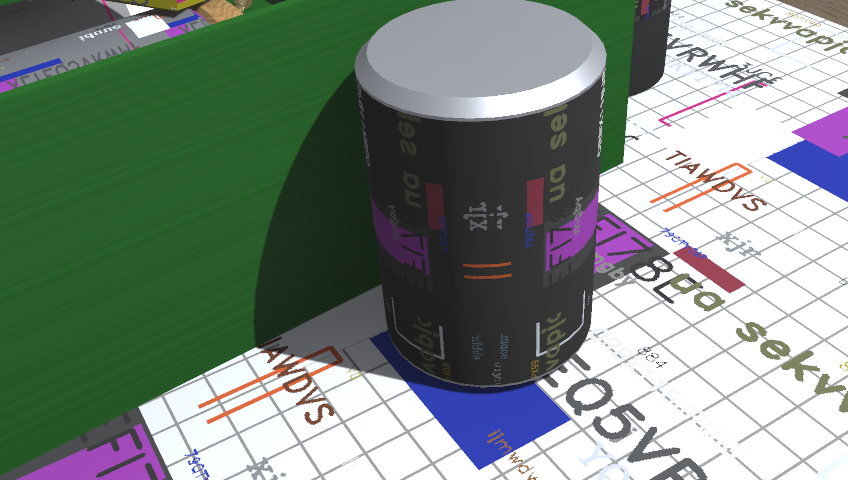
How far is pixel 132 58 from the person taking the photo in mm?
251

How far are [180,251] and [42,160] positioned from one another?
0.181 feet

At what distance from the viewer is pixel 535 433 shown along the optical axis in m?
0.289

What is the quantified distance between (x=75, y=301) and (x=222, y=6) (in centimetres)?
15.4

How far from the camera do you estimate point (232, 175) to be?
11.36 inches

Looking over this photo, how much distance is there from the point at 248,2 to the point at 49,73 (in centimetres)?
25.2

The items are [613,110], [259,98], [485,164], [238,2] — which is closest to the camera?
[485,164]

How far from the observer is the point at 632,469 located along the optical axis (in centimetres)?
27.5

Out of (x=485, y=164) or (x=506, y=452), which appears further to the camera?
(x=506, y=452)

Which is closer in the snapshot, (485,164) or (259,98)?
(485,164)

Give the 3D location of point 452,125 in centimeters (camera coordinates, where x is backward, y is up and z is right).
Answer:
(-24.1, 3.0, 0.8)

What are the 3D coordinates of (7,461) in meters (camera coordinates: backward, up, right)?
(-0.289, -0.071, -0.133)

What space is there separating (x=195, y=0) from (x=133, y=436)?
0.178 metres

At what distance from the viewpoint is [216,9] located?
374mm

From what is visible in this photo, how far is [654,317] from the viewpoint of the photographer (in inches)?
12.90

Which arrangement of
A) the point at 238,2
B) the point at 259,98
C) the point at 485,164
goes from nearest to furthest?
the point at 485,164
the point at 259,98
the point at 238,2

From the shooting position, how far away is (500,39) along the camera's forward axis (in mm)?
266

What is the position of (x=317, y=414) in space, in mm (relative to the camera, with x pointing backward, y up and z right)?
(-302, -58, -35)

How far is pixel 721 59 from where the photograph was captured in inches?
18.95

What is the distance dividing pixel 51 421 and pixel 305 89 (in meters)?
0.134

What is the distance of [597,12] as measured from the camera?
1.157 feet

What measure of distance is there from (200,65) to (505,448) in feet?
0.489
